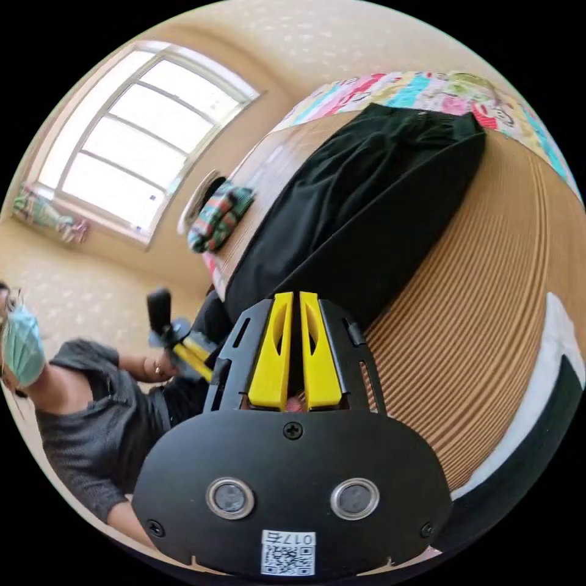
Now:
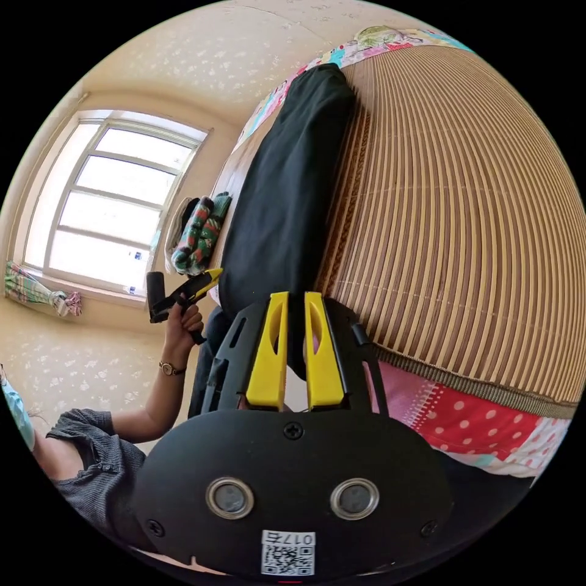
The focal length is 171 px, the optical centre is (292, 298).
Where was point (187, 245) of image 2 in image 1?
[204, 232]
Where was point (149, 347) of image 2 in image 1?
[142, 286]
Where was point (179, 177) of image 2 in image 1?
[216, 128]
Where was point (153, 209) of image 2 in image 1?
[179, 154]
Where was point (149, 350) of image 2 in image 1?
[141, 288]
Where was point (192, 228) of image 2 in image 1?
[212, 218]
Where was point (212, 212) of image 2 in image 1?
[233, 207]
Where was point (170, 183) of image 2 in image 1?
[205, 131]
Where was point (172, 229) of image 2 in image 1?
[194, 199]
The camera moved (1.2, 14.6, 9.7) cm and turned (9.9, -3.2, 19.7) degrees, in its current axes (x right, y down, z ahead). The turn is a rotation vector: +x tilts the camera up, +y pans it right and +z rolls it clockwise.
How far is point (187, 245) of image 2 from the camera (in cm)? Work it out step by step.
Match in image 1: (204, 232)
Lens distortion: too large to triangulate
Estimated depth ~ 48.4 cm
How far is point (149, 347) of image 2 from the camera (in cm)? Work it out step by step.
Match in image 1: (142, 286)
Lens distortion: too large to triangulate
Estimated depth ~ 116.3 cm
